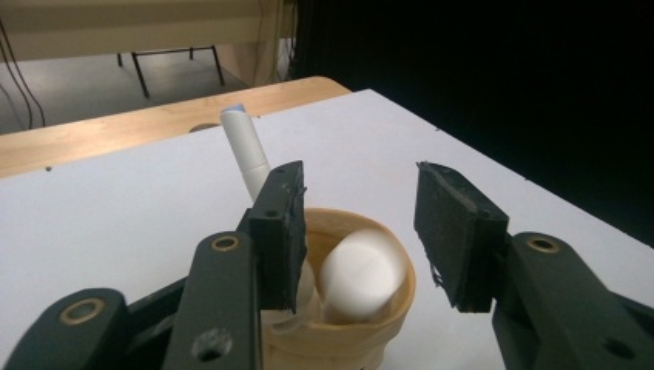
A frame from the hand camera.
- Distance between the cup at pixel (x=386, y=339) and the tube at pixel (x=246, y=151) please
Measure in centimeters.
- 9.7 cm
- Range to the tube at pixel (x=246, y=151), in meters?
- 0.115 m
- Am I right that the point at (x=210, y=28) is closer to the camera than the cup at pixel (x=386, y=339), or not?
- no
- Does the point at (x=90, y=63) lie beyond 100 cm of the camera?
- yes
